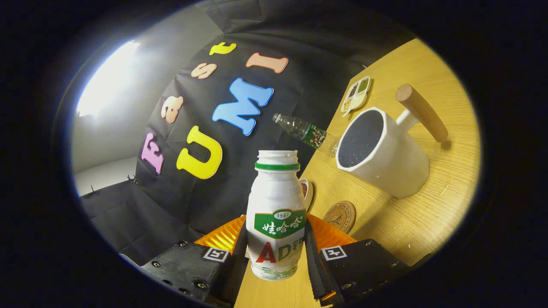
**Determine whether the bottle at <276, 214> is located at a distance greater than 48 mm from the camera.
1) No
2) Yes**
2

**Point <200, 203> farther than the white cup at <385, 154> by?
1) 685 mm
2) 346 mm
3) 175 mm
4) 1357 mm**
1

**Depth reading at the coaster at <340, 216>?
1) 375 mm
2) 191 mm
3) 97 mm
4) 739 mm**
2

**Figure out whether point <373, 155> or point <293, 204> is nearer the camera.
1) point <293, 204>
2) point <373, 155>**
2

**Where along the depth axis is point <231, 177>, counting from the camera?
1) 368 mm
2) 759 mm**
2

